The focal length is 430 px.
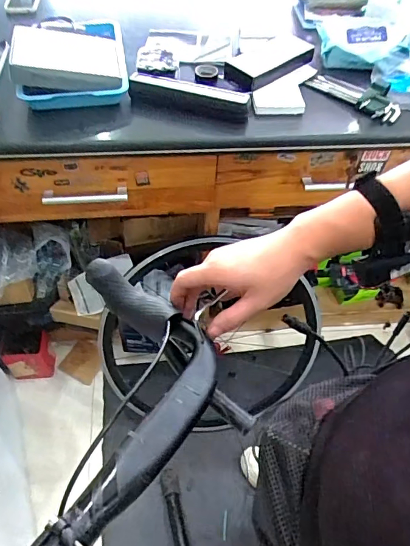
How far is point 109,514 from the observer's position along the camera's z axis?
0.327 metres

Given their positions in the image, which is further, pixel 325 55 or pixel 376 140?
pixel 325 55

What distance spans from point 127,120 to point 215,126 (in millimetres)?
181

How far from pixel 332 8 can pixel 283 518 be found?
127.7cm

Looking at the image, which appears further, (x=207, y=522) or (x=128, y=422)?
(x=128, y=422)

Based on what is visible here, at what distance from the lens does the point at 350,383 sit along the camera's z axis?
0.463 metres

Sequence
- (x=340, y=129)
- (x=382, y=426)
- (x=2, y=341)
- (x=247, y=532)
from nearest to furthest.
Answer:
(x=382, y=426) < (x=340, y=129) < (x=247, y=532) < (x=2, y=341)

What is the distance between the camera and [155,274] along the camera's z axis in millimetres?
1346

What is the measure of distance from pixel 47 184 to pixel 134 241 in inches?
16.91

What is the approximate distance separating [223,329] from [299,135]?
1.959 ft

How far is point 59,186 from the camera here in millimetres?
941

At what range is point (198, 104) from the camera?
89.7 centimetres

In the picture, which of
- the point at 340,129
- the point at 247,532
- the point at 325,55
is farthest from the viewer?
the point at 247,532

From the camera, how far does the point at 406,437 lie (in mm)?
263

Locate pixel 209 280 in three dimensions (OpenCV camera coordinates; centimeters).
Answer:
(0.4, 0.7, 43.1)

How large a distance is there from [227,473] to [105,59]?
3.790 ft

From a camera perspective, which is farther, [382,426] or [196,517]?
[196,517]

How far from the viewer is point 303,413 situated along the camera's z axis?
45.2 centimetres

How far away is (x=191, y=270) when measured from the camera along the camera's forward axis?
0.438m

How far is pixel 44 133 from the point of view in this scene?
0.852 meters

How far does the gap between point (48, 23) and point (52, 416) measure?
113.2 centimetres

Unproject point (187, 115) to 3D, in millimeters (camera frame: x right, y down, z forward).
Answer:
(-37, -330, 899)

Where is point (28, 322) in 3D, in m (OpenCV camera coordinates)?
(-0.545, 0.154, 1.322)
